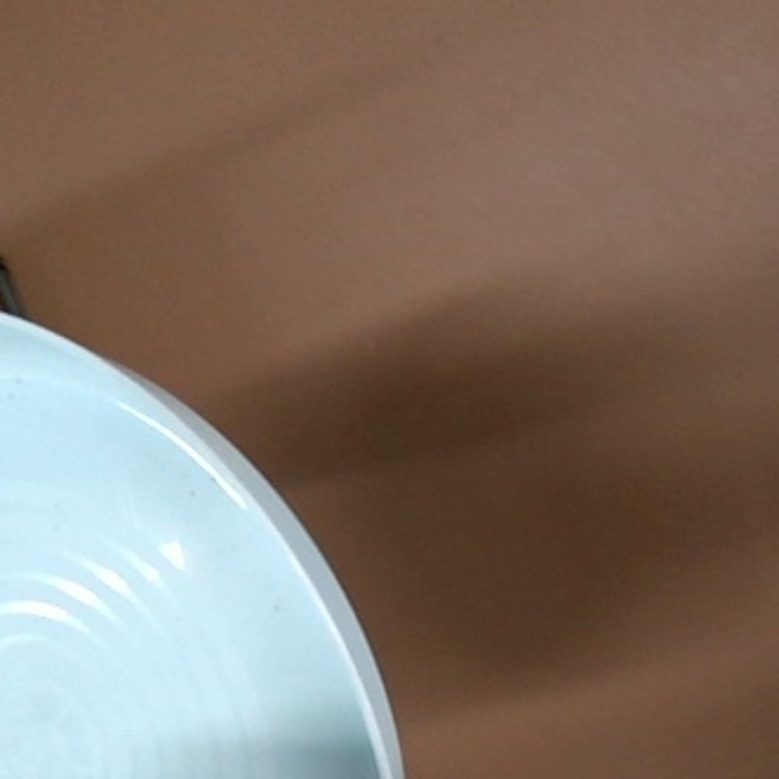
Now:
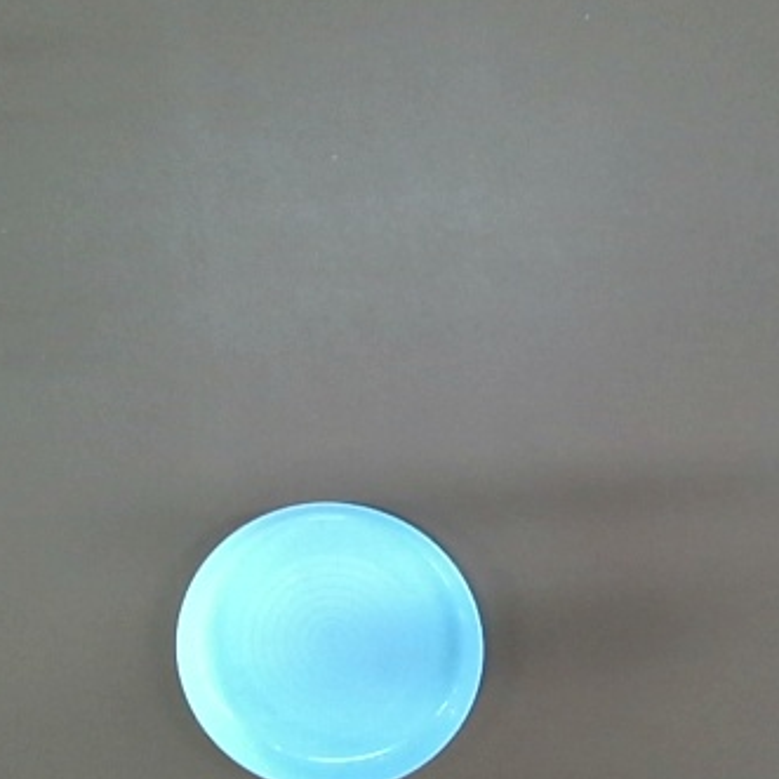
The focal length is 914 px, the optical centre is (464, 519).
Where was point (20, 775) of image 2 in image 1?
out of view
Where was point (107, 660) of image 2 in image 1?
[654, 733]
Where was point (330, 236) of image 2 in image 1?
out of view
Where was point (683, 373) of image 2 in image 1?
out of view
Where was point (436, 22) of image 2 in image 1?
out of view
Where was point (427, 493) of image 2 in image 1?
out of view
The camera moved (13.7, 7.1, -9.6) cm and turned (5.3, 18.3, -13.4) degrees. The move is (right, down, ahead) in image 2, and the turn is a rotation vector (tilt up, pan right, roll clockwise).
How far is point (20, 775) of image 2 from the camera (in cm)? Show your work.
Match in image 1: out of view, so can't triangulate
Estimated depth ~ 57.7 cm
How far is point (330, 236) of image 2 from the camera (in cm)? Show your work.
Match in image 1: out of view, so can't triangulate
Estimated depth ~ 52.2 cm
